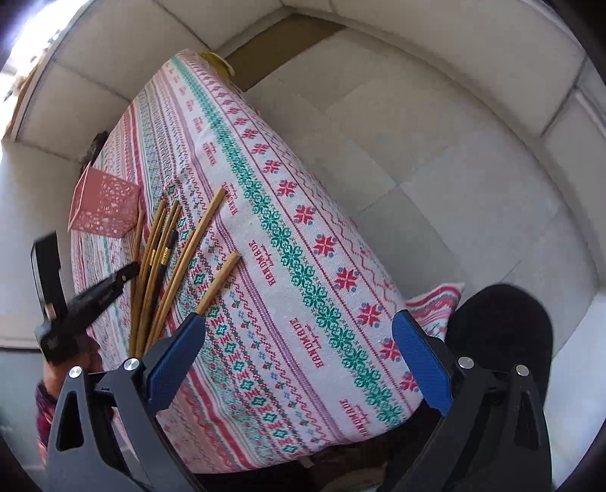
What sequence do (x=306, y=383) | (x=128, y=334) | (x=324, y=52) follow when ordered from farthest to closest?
(x=324, y=52)
(x=128, y=334)
(x=306, y=383)

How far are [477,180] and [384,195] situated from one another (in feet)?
0.736

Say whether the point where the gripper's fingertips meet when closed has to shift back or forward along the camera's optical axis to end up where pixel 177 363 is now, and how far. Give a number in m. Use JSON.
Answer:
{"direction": "back", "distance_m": 0.052}

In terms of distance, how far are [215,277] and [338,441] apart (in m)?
0.174

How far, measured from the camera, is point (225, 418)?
17.4cm

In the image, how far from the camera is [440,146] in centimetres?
41.4

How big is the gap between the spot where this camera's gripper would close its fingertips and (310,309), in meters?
0.029

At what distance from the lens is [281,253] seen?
17.3 cm

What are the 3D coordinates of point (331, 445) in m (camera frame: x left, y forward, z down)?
(-0.026, 0.137, 0.156)

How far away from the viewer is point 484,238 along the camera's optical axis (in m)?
0.366

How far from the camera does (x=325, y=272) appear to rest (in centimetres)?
15.7

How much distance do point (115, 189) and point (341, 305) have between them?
12.52 inches

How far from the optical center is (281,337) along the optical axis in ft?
0.538

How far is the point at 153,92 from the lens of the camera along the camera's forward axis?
0.349 metres

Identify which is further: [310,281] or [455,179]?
[455,179]

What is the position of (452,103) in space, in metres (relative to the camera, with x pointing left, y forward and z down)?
(-0.386, 0.403, -0.370)

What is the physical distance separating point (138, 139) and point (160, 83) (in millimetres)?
157

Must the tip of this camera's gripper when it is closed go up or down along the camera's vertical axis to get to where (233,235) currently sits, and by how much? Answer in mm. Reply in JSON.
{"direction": "up", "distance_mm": 50}

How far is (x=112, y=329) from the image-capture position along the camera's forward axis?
0.933 ft

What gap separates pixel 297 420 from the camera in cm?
14.8

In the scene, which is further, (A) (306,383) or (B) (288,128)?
(B) (288,128)

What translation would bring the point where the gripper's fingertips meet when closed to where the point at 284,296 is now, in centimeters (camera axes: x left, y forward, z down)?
(1.2, 3.8, -0.3)

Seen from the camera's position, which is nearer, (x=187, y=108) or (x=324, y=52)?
(x=187, y=108)

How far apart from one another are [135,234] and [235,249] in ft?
0.664

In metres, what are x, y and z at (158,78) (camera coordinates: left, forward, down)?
(0.329, 0.357, -0.404)

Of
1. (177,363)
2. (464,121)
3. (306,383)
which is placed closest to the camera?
(177,363)

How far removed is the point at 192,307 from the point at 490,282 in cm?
51.2
